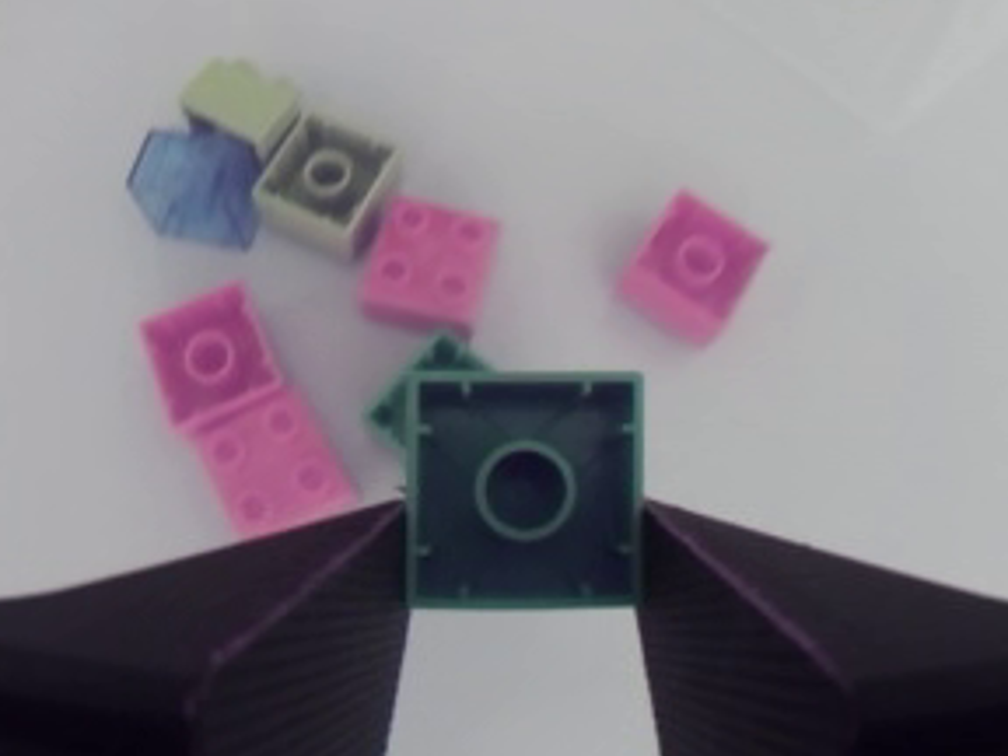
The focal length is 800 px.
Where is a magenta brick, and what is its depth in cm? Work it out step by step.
Pixel: (687, 278)
Edge pixels: (650, 241), (737, 299)
Apparent size = sqrt((737 - 650)^2 + (299 - 241)^2) = 105 px
Physical size: about 3.0 cm
Distance from the camera = focal length * physical size / apparent size = 800 * 3.0 / 105 = 22.9 cm
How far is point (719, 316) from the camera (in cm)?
21.3
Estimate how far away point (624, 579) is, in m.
0.099
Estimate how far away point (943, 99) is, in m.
0.282
